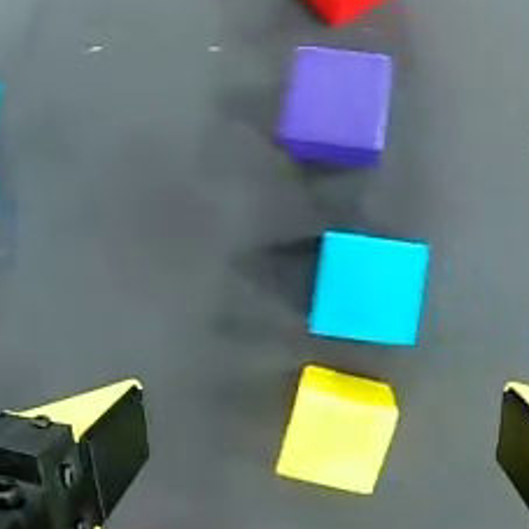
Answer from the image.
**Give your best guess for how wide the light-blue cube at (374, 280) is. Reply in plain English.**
Just about 3.1 centimetres.

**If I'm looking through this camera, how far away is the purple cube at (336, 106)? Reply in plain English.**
Maybe 14.2 centimetres.

